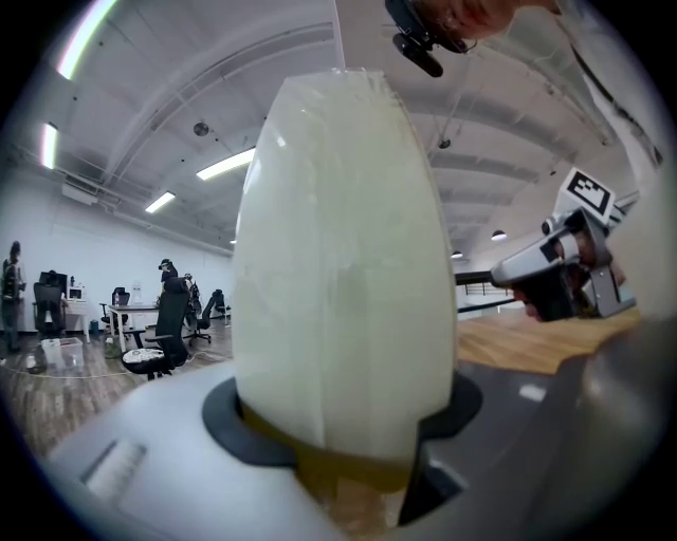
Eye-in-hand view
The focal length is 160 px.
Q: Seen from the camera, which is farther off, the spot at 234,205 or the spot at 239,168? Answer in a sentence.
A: The spot at 234,205 is more distant.
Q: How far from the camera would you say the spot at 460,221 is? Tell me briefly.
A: Close to 5.40 metres.
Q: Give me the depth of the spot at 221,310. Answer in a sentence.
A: I'd estimate 4.82 metres.
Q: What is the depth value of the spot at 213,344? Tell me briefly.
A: 2.36 metres or so.
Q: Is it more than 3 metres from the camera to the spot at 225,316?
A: Yes.
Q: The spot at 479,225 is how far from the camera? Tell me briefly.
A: Around 5.56 metres.
